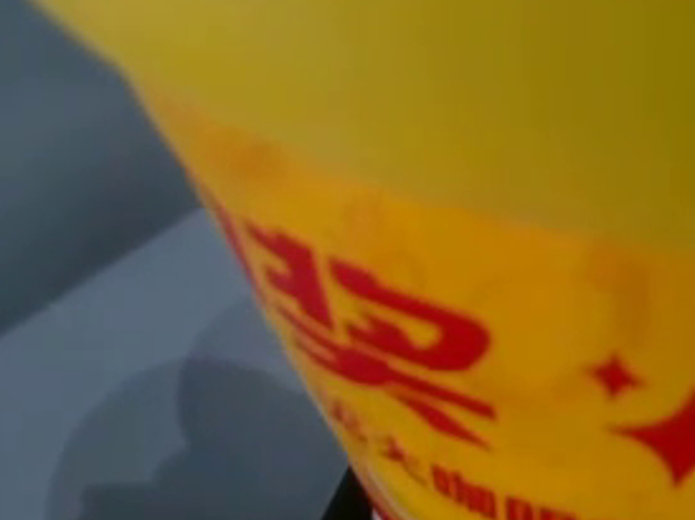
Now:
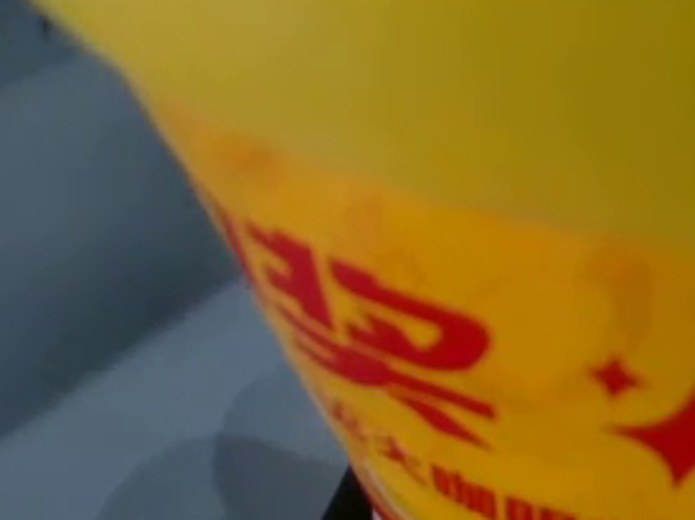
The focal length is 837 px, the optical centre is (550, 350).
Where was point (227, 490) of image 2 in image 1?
[190, 419]
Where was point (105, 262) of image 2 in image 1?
[58, 172]
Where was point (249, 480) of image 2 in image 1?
[215, 409]
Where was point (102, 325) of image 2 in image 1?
[55, 240]
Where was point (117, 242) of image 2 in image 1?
[72, 150]
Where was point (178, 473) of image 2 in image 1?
[137, 399]
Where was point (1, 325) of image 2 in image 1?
out of view
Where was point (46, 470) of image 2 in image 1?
out of view
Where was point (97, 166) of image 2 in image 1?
[50, 68]
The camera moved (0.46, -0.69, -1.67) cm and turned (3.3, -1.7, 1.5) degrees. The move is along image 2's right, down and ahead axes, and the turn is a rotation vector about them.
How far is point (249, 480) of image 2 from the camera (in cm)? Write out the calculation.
In image 1: (215, 409)
Lens distortion: small
With the camera's turn undone = (215, 409) rotated by (-3.3, 1.7, -1.5) degrees = (244, 465)
Shift in y = 465 - 480 = -15 px
Pixels from centre = 465 - 350 = 115 px
Depth = (focal length · move down - pixels from centre · move ahead) / shift = (837 · (-0.69) - 115 · (-1.67)) / (-15) = (-577.53 - (-192.05)) / (-15) = -385.48 / (-15) = 25.7 cm
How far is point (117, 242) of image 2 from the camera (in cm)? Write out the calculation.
In image 1: (72, 150)
Lens distortion: small
With the camera's turn undone = (72, 150) rotated by (-3.3, 1.7, -1.5) degrees = (105, 215)
Shift in y = 215 - 242 = -27 px
Pixels from centre = 215 - 350 = -135 px
Depth = (focal length · move down - pixels from centre · move ahead) / shift = (837 · (-0.69) - (-135) · (-1.67)) / (-27) = (-577.53 - 225.45) / (-27) = -802.98 / (-27) = 29.7 cm
